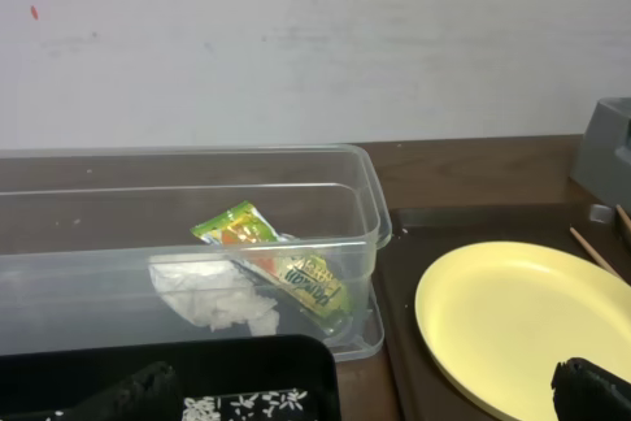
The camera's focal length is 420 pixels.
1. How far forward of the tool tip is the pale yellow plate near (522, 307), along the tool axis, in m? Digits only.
0.21
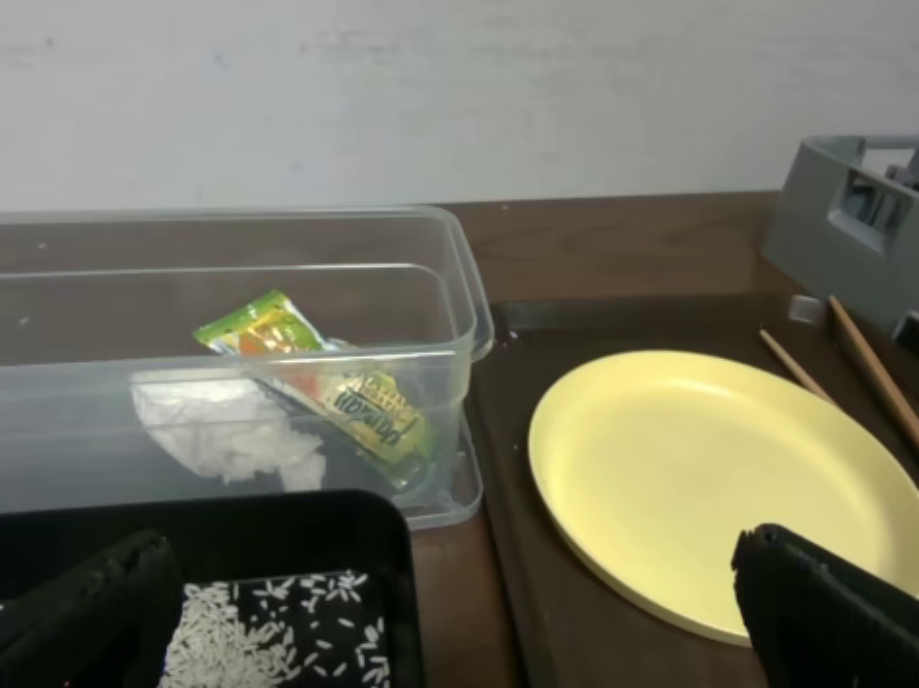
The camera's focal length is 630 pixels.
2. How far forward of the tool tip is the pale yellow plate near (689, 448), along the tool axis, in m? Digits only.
0.21
